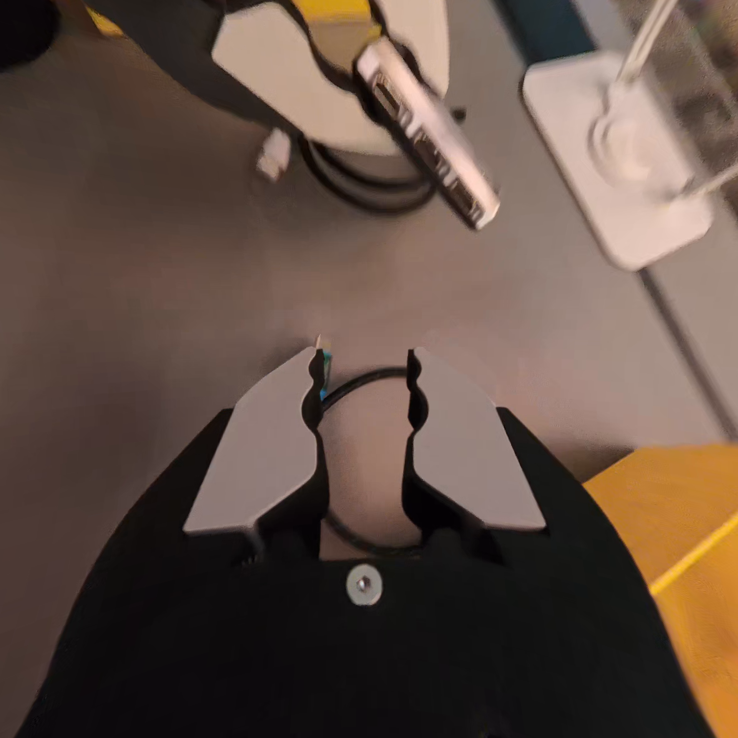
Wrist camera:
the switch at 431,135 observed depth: 13.5 cm
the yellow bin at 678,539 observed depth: 15.3 cm
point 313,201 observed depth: 23.9 cm
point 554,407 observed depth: 26.0 cm
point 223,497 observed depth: 6.8 cm
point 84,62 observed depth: 21.4 cm
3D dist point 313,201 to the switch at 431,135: 12.8 cm
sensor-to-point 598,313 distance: 28.8 cm
